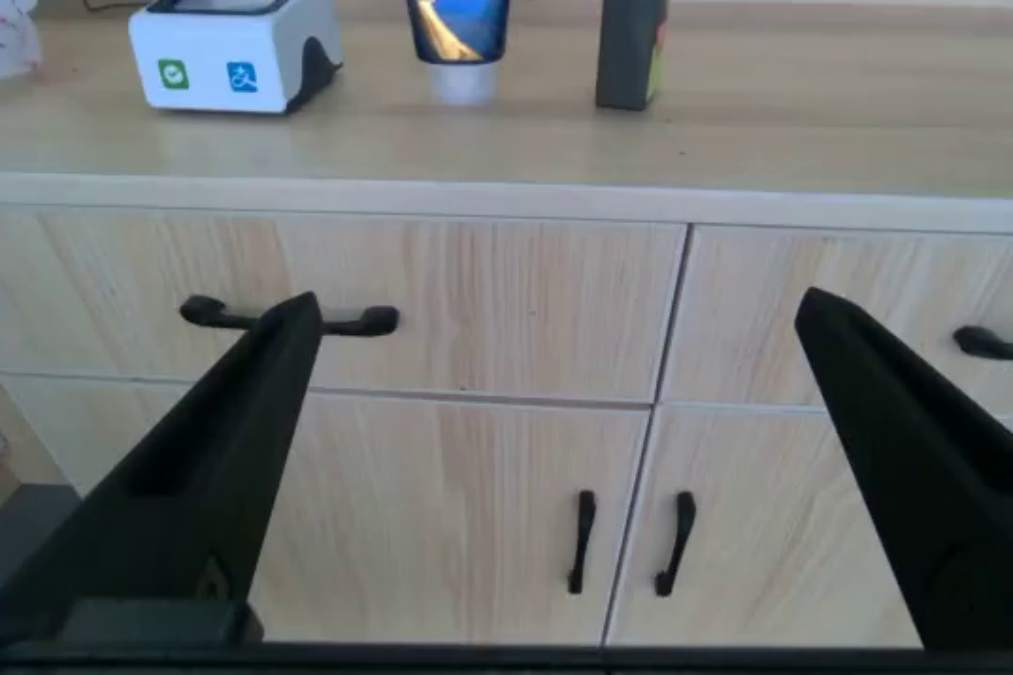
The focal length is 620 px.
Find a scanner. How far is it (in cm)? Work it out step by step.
Pixel: (229, 53)
Endpoints: (134, 55), (342, 55)
Span in the image = 342 - 134 = 208 px
Real span ≈ 12.8 cm
Depth = focal length × real span / span in the image = 620 × 12.8 / 208 = 38.2 cm
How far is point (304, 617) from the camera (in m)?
0.630
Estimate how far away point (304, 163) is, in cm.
31.4
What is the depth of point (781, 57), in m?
0.459
